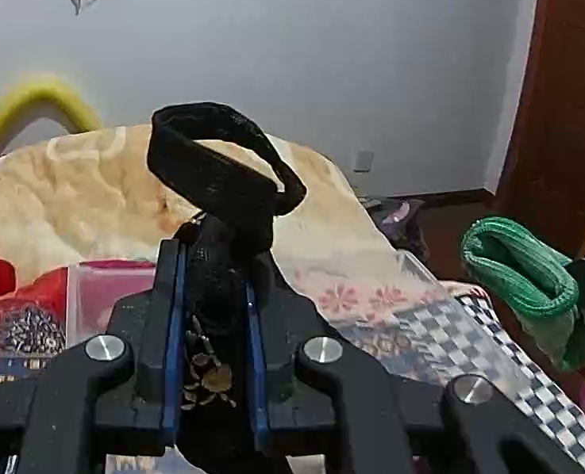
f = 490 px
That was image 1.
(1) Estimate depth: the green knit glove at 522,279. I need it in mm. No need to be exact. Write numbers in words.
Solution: One hundred seventy-three millimetres
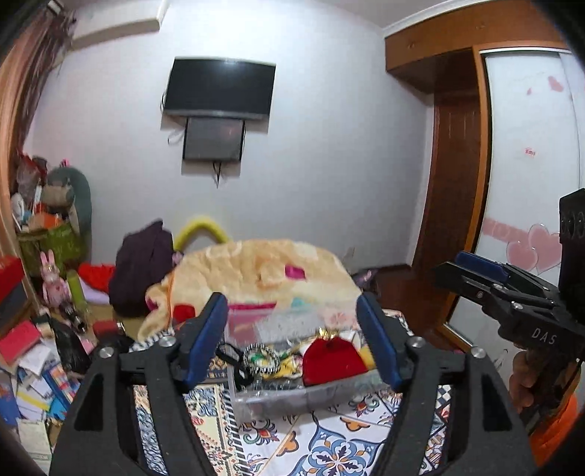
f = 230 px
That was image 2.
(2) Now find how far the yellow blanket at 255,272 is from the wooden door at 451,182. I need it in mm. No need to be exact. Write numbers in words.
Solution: Two thousand sixty-eight millimetres
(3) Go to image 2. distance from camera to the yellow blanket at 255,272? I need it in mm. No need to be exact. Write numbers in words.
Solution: Eight hundred fifty-two millimetres
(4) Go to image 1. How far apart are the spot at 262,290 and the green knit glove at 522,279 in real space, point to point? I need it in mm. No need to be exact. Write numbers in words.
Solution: One hundred sixteen millimetres
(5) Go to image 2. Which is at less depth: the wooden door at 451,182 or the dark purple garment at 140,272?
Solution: The dark purple garment
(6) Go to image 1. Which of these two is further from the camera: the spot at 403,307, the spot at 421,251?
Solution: The spot at 421,251
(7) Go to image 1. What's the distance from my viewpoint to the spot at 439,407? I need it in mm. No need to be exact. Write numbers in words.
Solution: Seventy-five millimetres
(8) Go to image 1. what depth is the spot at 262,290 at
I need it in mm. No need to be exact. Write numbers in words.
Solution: One hundred five millimetres
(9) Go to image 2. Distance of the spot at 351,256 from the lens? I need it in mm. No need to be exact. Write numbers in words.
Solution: Two thousand ninety-six millimetres
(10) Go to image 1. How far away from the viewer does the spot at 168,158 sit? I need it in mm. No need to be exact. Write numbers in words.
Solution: One hundred nine millimetres
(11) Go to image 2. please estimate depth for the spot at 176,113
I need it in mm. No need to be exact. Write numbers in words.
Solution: One thousand one hundred eighty-seven millimetres
